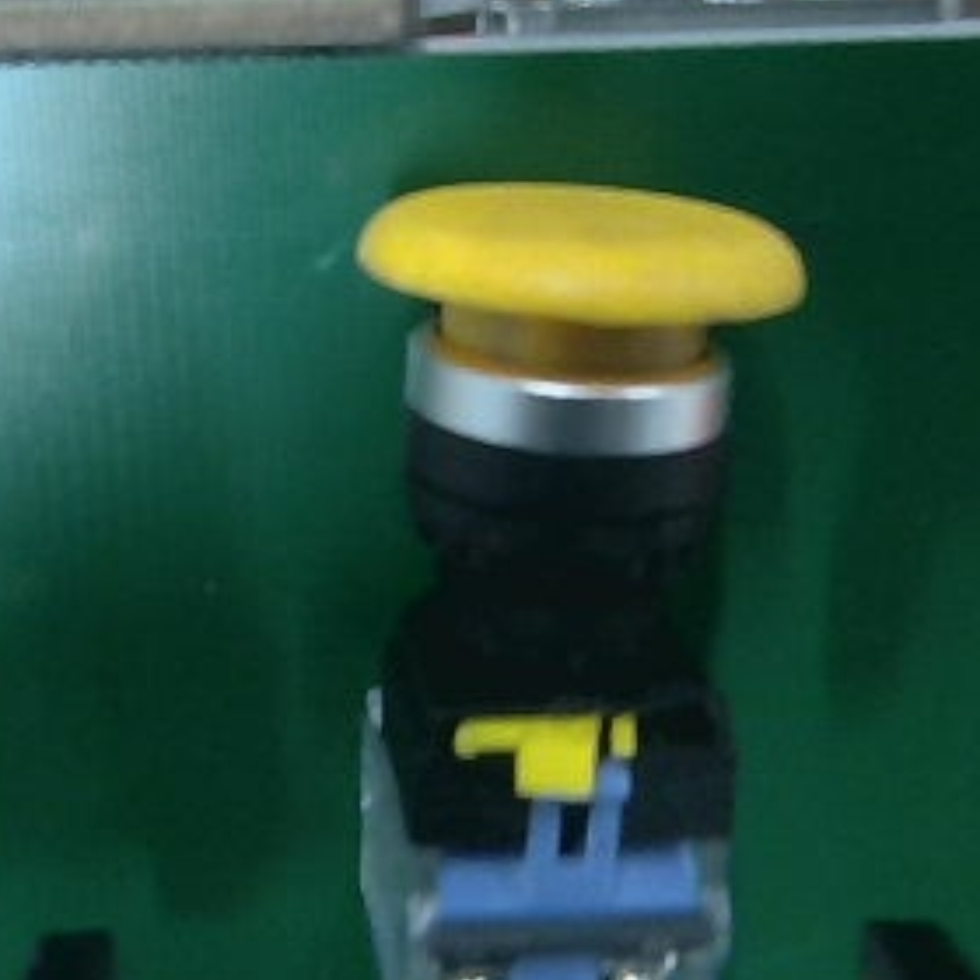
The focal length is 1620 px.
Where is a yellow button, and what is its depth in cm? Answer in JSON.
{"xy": [526, 250], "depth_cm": 14.5}
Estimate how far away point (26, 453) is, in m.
0.16
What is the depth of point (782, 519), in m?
0.17
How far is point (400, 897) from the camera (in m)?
0.16
